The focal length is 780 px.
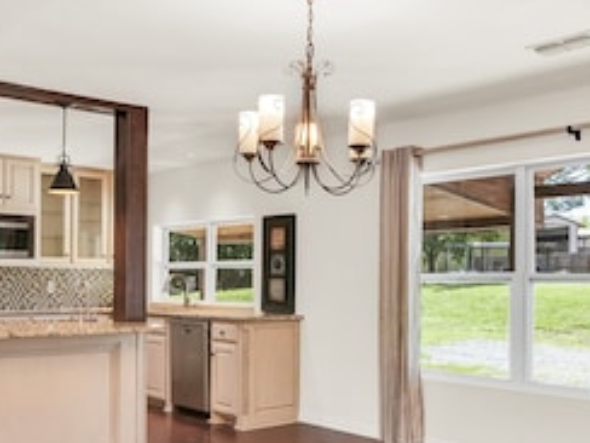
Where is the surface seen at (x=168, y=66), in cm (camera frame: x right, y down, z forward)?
(-74, -88, 468)

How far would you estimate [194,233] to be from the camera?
8532 mm

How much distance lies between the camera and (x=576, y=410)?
490 centimetres

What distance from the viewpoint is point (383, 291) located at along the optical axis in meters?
5.89

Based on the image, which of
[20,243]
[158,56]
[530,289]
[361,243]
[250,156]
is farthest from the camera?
[20,243]

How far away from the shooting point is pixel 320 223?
6.77m

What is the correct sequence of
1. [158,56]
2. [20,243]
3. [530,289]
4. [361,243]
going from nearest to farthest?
[158,56], [530,289], [361,243], [20,243]

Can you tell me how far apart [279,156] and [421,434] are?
9.89 ft

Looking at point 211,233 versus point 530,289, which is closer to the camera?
point 530,289

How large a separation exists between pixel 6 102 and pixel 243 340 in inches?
101

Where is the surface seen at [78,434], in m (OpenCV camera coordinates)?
(-1.35, 1.32, 4.67)

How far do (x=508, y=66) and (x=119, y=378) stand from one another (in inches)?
118

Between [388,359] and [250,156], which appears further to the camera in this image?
[388,359]

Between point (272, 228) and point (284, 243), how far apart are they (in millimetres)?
258

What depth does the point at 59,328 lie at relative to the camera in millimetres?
4623

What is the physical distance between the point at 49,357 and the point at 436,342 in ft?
9.42

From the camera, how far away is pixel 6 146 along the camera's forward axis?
726 cm

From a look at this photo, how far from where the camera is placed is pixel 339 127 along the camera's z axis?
644cm

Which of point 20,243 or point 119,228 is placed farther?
point 20,243

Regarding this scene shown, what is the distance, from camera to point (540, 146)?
209 inches

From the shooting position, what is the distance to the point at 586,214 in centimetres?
514

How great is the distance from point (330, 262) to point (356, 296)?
1.42ft

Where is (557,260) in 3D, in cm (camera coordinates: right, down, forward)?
(175, 28, 527)
